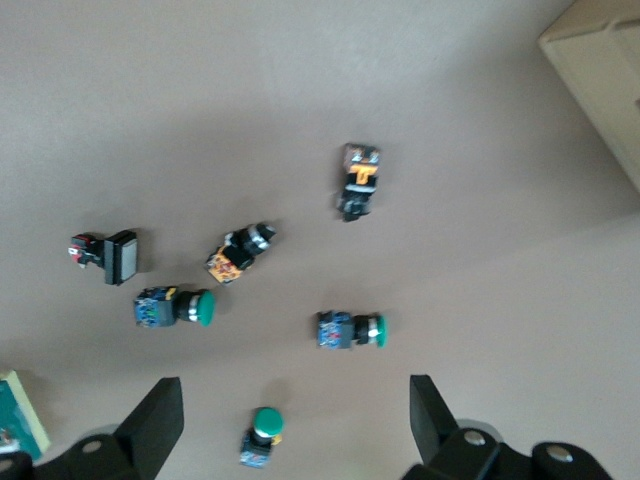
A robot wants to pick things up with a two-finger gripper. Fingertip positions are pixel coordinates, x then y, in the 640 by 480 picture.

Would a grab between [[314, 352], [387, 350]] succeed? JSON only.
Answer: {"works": false, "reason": "misses"}

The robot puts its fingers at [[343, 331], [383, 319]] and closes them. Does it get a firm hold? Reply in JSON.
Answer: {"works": false, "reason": "finger_hits_object"}

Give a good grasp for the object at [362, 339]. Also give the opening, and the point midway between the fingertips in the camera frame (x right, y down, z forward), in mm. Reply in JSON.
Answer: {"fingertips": [[313, 325], [388, 321]], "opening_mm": 90, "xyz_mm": [34, 97, 459]}

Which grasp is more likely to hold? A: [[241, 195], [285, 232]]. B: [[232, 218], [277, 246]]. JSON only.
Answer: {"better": "B", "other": "slips"}

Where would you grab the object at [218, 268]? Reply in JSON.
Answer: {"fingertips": [[218, 228], [263, 262]]}

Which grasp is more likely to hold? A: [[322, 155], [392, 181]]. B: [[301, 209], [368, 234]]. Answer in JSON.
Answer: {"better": "A", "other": "slips"}

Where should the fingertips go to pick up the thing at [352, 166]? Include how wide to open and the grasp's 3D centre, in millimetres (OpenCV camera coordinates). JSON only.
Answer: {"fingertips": [[331, 179], [381, 186]], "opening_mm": 52, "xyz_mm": [35, -60, 397]}

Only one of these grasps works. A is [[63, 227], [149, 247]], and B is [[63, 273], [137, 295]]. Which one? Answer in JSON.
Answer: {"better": "A", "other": "misses"}

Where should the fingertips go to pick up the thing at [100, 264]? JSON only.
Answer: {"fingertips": [[67, 241], [143, 263]]}

